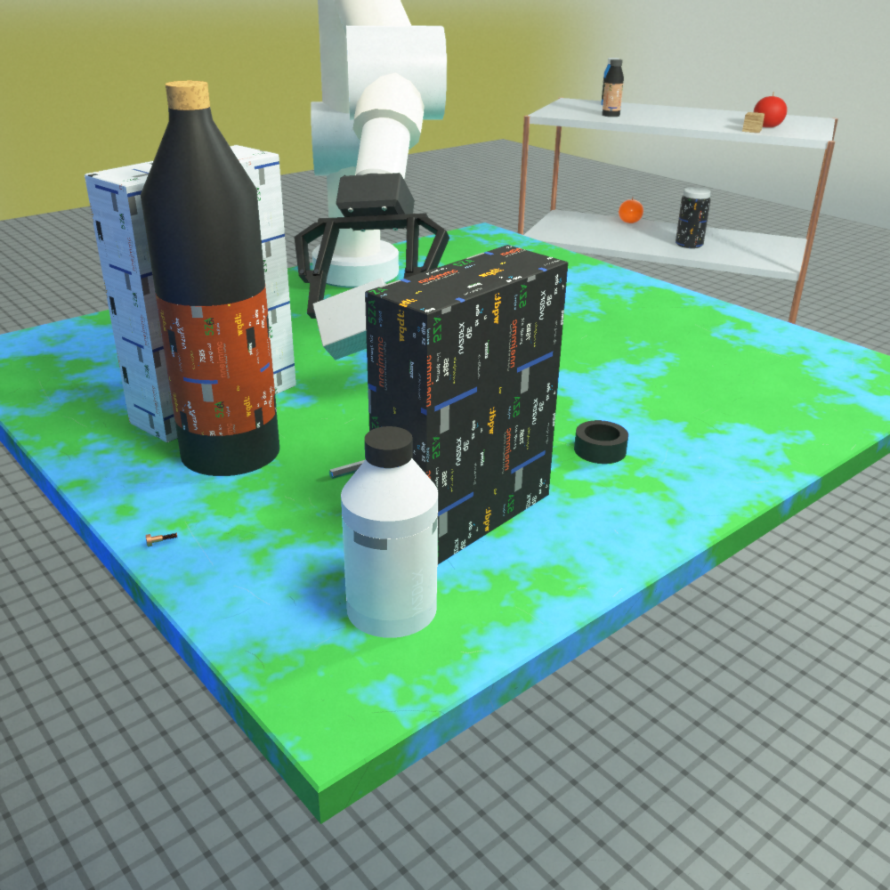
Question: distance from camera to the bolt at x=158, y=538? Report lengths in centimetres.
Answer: 68.5 cm

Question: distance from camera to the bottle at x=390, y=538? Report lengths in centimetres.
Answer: 56.1 cm

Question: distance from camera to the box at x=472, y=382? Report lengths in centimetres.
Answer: 62.1 cm

